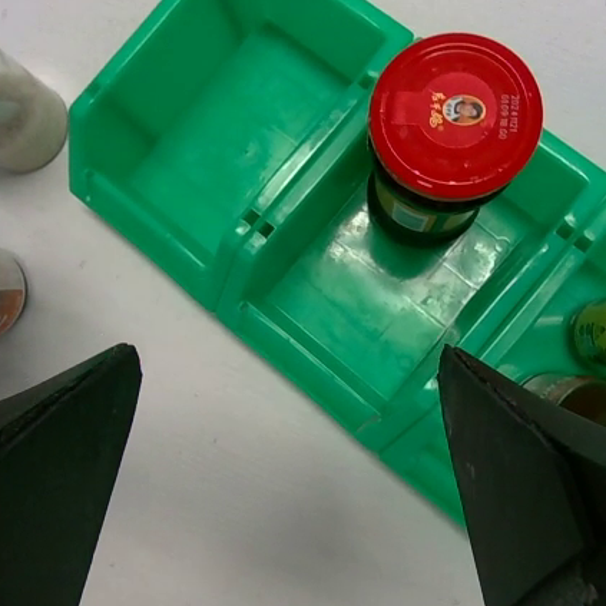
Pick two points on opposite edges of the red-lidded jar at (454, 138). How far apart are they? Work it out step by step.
Physical size ≈ 6.3 cm
Opposite edges: (369, 137), (537, 140)
Size in the image = √((537 - 369)² + (140 - 137)²) = 168 px
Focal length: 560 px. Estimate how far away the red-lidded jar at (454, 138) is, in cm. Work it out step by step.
Distance from the camera = focal length × physical size / size in the image = 560 × 6.3 / 168 = 21.0 cm
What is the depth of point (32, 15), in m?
0.390
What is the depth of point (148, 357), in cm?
35.8
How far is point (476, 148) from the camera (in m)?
0.211
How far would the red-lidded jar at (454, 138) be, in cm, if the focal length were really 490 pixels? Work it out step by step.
Distance from the camera = focal length × physical size / size in the image = 490 × 6.3 / 168 = 18.4 cm
